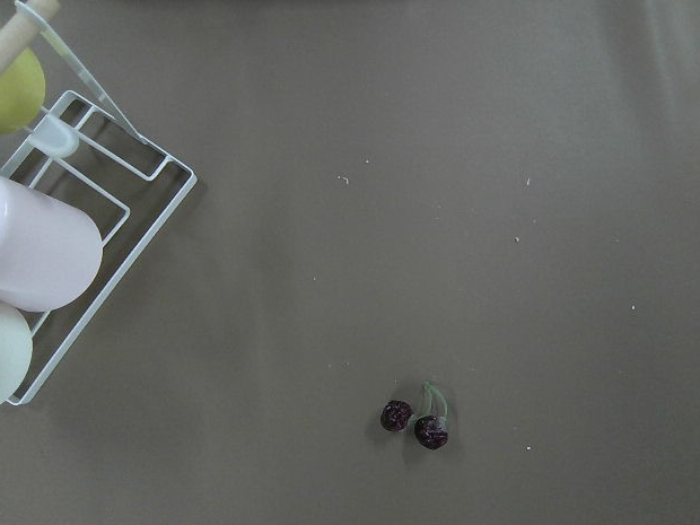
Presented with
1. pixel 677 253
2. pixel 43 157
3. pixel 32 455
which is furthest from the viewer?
pixel 677 253

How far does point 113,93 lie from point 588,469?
20.23 inches

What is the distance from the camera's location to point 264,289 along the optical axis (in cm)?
43.8

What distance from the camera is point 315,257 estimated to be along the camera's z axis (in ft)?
1.463

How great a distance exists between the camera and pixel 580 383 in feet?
1.461

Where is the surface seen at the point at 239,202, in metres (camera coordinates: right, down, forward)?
(-0.094, -0.051, 0.449)

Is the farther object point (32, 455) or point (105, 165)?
point (105, 165)

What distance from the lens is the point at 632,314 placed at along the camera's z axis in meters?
0.459

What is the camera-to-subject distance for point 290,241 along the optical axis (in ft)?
1.465

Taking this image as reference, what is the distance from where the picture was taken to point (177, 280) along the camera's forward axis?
0.433 meters

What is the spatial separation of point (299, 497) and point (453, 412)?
14.0cm

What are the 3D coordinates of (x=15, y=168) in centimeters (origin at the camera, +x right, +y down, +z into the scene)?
(-27.8, -7.8, 43.5)

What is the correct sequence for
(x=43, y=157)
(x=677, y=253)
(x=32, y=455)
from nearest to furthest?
(x=32, y=455) → (x=43, y=157) → (x=677, y=253)

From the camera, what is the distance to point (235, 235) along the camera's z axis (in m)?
0.444

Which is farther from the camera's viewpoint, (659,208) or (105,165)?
(659,208)

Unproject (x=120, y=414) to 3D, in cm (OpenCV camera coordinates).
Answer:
(-18.0, 12.0, 41.2)

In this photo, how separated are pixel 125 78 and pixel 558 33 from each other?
0.401 m

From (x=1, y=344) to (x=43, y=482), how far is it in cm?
14.9

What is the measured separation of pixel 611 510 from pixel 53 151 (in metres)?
0.481

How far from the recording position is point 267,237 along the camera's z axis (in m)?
0.446

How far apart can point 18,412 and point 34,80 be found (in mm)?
249

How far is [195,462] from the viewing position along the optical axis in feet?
1.345
